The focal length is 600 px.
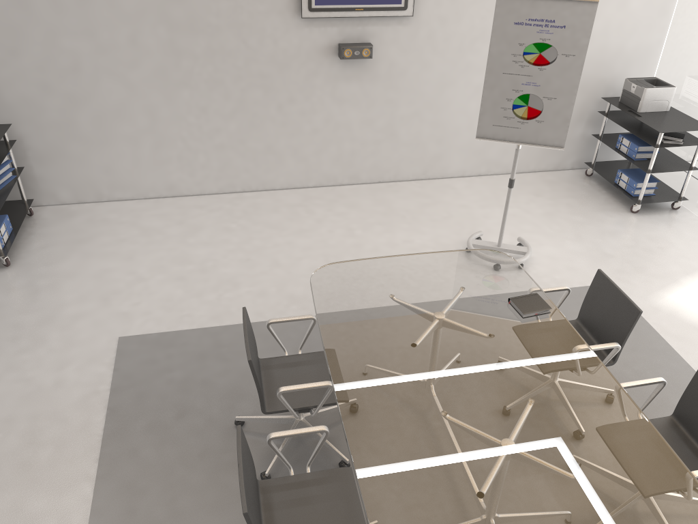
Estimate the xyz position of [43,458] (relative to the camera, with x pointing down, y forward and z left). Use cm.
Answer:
(109, 334, 169)

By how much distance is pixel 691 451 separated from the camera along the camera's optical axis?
9.73ft

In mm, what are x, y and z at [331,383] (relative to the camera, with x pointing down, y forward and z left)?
(602, 2990, 86)

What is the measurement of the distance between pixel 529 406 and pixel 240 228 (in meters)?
3.40

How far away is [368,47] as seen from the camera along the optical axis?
17.9ft

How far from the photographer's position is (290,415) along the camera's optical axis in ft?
11.4

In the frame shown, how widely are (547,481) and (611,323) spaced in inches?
54.2

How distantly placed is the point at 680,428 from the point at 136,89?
4.85 meters

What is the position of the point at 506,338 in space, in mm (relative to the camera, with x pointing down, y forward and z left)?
(404, 3182, -827)

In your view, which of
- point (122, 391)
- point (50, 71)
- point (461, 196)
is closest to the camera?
point (122, 391)

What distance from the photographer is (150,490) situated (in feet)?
10.4

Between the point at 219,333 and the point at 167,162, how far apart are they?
225 cm

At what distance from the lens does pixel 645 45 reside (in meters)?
6.13

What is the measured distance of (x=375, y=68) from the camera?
18.6 ft

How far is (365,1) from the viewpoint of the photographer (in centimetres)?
529

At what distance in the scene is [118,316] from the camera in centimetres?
439

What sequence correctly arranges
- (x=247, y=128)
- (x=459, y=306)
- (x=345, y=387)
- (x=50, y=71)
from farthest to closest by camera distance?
(x=247, y=128), (x=50, y=71), (x=459, y=306), (x=345, y=387)

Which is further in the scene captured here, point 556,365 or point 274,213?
point 274,213

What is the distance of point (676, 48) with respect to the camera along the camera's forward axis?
19.6ft

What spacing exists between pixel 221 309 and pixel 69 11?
2.76 meters

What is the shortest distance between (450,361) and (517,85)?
2.37 meters

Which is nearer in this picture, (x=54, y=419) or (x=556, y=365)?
(x=556, y=365)

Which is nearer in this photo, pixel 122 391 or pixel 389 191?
pixel 122 391
